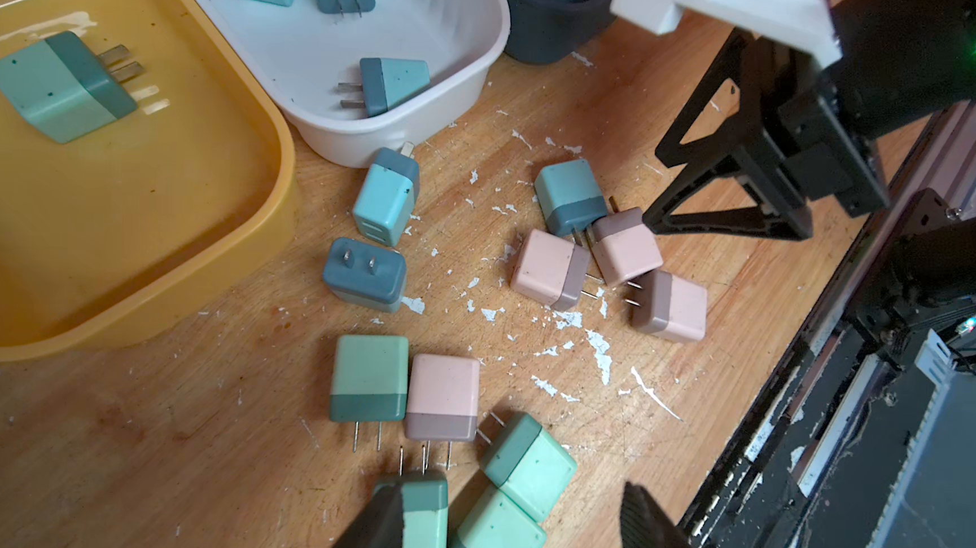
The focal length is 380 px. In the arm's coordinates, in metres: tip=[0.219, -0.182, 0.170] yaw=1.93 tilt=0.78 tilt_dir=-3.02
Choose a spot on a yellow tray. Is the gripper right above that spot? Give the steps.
Yellow tray: at (112, 227)
Where the gripper would land: (452, 445)
Gap right in the picture: about -0.205 m
Gap up in the picture: about 0.117 m
Picture right, in the arm's axes = (cos(yaw), sin(yaw)) = (cos(1.93), sin(1.93)) = (-0.352, 0.936)
Picture up, in the arm's axes = (-sin(yaw), cos(yaw)) = (-0.936, -0.352)
Move = gap right * picture right + gap up * picture up = -0.205 * (-0.352, 0.936) + 0.117 * (-0.936, -0.352) = (-0.037, -0.233) m
New position = tip + move = (0.219, -0.182) + (-0.037, -0.233) = (0.182, -0.415) m
Length of the move = sqrt((-0.037)^2 + (-0.233)^2) = 0.236 m
Lined up (within 0.02 m)? 0.236 >= 0.02, so no
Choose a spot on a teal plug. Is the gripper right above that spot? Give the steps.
Teal plug: at (58, 84)
Where the gripper would land: (452, 445)
Gap right in the picture: about -0.226 m
Gap up in the picture: about 0.182 m
Picture right, in the arm's axes = (cos(yaw), sin(yaw)) = (cos(1.93), sin(1.93)) = (-0.352, 0.936)
Picture up, in the arm's axes = (-sin(yaw), cos(yaw)) = (-0.936, -0.352)
Move = gap right * picture right + gap up * picture up = -0.226 * (-0.352, 0.936) + 0.182 * (-0.936, -0.352) = (-0.091, -0.276) m
New position = tip + move = (0.219, -0.182) + (-0.091, -0.276) = (0.128, -0.458) m
Length of the move = sqrt((-0.091)^2 + (-0.276)^2) = 0.291 m
Lined up (within 0.02 m)? 0.291 >= 0.02, so no
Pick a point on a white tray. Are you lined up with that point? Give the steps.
White tray: at (439, 18)
Where the gripper would land: (452, 445)
Gap right in the picture: about -0.024 m
Gap up in the picture: about 0.302 m
Picture right, in the arm's axes = (cos(yaw), sin(yaw)) = (cos(1.93), sin(1.93)) = (-0.352, 0.936)
Picture up, in the arm's axes = (-sin(yaw), cos(yaw)) = (-0.936, -0.352)
Move = gap right * picture right + gap up * picture up = -0.024 * (-0.352, 0.936) + 0.302 * (-0.936, -0.352) = (-0.274, -0.129) m
New position = tip + move = (0.219, -0.182) + (-0.274, -0.129) = (-0.055, -0.311) m
Length of the move = sqrt((-0.274)^2 + (-0.129)^2) = 0.303 m
Lined up (within 0.02 m)? 0.303 >= 0.02, so no
